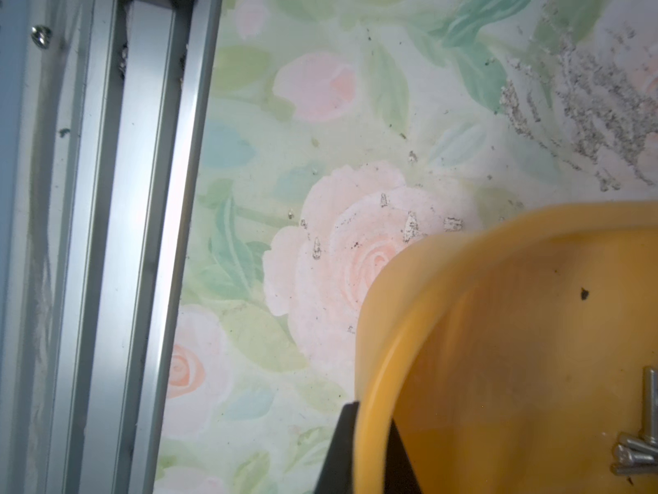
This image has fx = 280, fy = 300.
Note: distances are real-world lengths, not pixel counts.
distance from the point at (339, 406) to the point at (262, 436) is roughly 2.0 inches
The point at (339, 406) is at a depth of 6.6 inches.
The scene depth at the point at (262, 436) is 6.9 inches.
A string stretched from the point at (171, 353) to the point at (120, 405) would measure 1.8 inches.
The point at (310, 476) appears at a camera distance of 6.8 inches.
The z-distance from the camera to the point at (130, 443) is 7.3 inches.
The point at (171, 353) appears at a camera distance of 7.0 inches.
